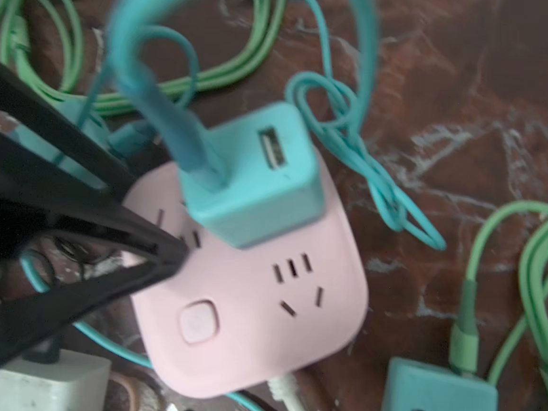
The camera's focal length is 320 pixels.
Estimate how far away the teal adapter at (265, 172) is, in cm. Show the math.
True size ≈ 3.9 cm
Endpoints: (185, 204), (314, 154)
Size in the image = sqrt((314 - 185)^2 + (204 - 154)^2) = 138 px
Depth = focal length * true size / size in the image = 320 * 3.9 / 138 = 9.0 cm
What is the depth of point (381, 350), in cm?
15.7
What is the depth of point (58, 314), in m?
0.100
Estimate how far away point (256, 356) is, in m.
0.132
